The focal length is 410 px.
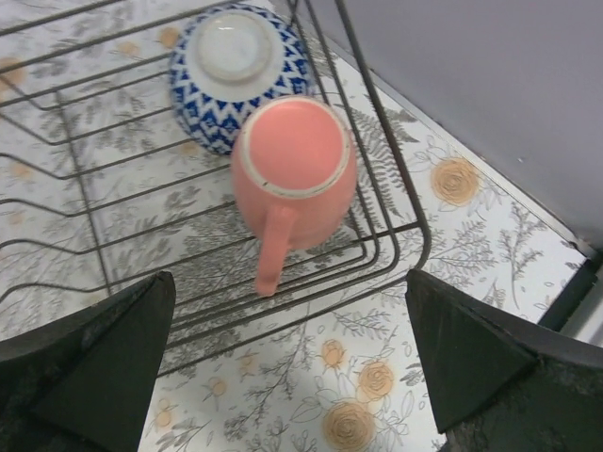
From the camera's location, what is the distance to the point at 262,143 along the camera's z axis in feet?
0.692

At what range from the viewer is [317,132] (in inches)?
8.37

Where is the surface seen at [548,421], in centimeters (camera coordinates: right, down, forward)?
(4.1, 3.2, 6.7)

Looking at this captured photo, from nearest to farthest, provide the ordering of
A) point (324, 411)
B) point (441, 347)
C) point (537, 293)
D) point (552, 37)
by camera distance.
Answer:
point (441, 347) → point (552, 37) → point (324, 411) → point (537, 293)

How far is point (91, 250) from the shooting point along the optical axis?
12.74 inches

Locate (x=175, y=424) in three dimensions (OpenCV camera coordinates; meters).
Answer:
(-0.097, 0.152, 0.306)

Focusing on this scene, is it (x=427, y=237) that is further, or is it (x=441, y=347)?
(x=427, y=237)

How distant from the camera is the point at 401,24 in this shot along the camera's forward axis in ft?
1.057

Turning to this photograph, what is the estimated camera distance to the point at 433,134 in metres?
0.351

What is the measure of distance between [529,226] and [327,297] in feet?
0.587

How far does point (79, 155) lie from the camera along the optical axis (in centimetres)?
33.7

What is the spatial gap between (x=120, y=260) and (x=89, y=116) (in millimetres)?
128

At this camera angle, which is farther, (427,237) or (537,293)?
(537,293)

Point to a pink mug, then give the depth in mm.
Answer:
(293, 169), 209 mm

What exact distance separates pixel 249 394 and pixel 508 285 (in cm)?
22.5

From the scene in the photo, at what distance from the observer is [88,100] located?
34.5 cm

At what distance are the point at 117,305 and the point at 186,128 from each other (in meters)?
0.230

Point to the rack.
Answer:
(405,180)

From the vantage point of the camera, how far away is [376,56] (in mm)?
368

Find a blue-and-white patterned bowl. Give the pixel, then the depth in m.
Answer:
(237, 71), 0.270 m
